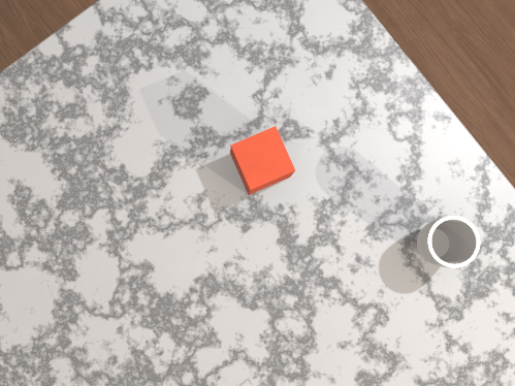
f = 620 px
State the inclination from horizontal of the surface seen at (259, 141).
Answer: 0°
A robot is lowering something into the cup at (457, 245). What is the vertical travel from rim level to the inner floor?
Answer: 2.1 inches
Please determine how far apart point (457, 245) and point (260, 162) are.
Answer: 8.5 inches
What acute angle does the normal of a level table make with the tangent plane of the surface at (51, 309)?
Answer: 90°
